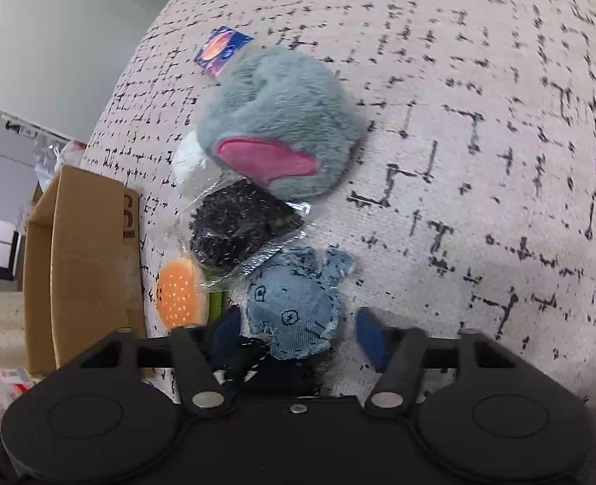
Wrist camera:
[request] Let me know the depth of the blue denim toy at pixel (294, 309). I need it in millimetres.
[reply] 151
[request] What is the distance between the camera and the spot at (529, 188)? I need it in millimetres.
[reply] 119
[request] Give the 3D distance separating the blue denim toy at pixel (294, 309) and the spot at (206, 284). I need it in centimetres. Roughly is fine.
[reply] 6
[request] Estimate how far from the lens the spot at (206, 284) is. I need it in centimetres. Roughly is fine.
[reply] 18
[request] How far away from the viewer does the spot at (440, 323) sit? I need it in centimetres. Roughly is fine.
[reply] 13
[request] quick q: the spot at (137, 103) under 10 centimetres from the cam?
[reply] No.
